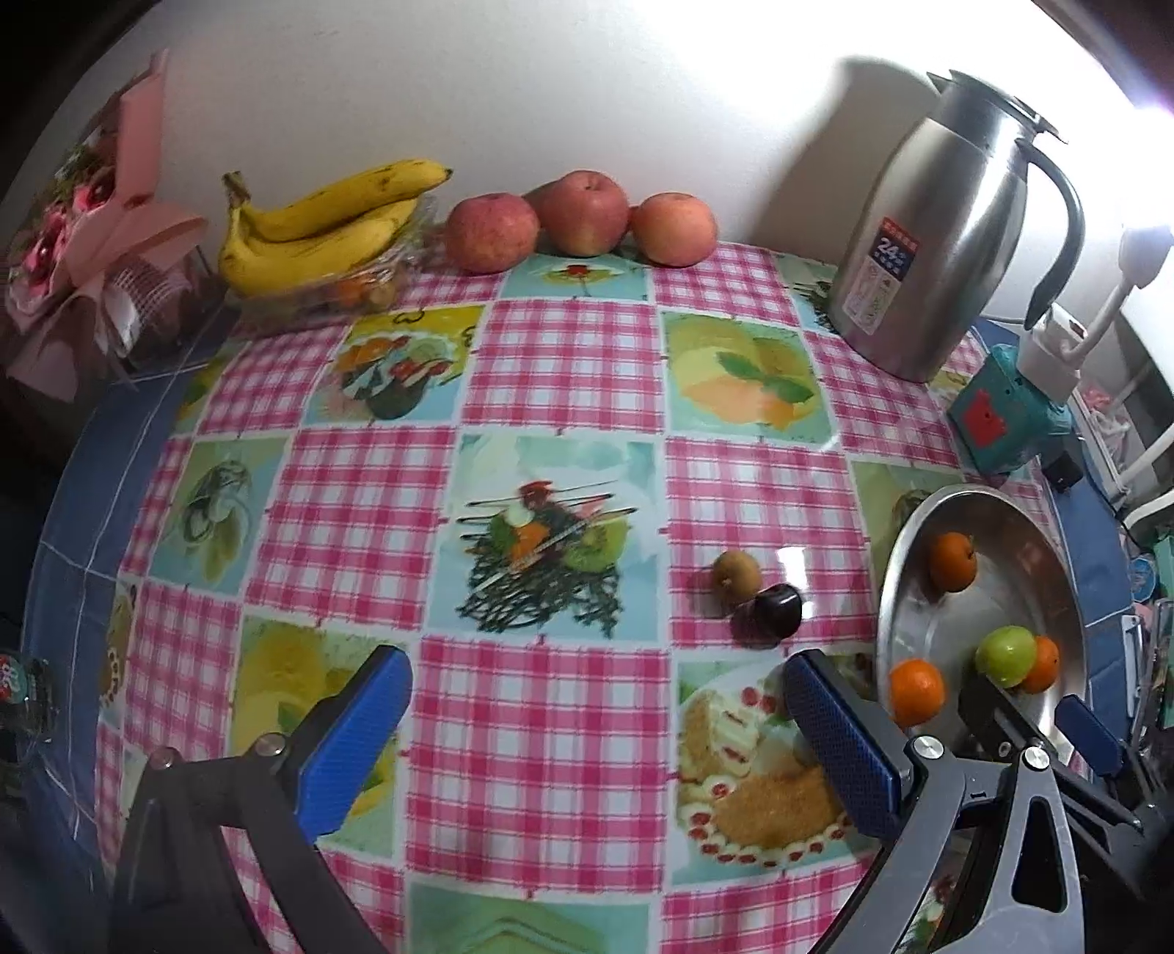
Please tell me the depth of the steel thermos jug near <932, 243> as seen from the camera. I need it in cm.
20.5
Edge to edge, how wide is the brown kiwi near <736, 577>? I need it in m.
0.026
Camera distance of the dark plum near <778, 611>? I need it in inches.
8.0
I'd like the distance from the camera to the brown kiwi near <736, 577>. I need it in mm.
207
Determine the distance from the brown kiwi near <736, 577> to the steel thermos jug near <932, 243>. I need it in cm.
27.9
